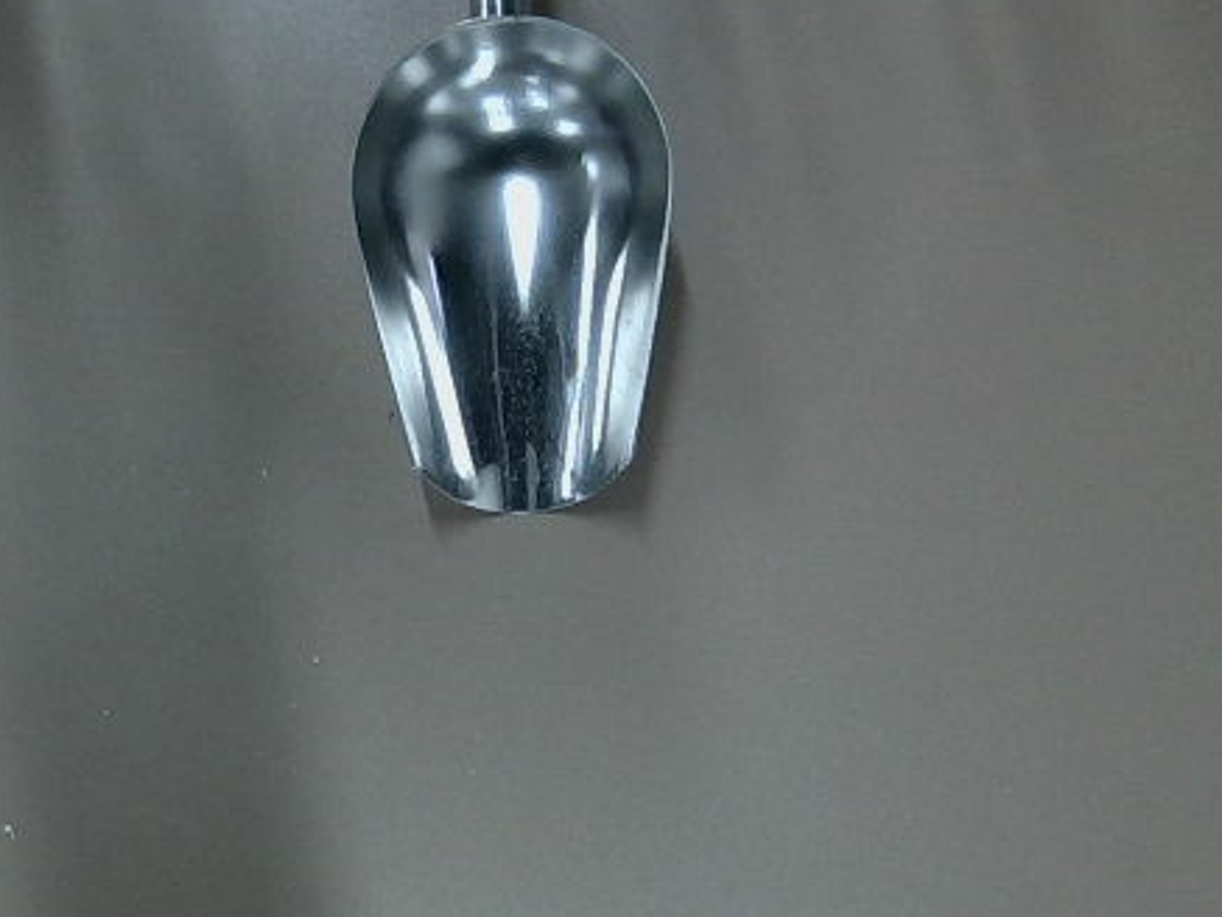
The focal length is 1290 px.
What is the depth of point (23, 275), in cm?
43.8
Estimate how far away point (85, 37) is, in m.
0.444
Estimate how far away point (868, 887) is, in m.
0.399
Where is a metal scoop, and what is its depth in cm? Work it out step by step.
Pixel: (515, 169)
Edge pixels: (353, 173), (669, 173)
Apparent size = 669 - 353 = 316 px
Physical size ≈ 9.5 cm
Distance = focal length * physical size / apparent size = 1290 * 9.5 / 316 = 38.8 cm
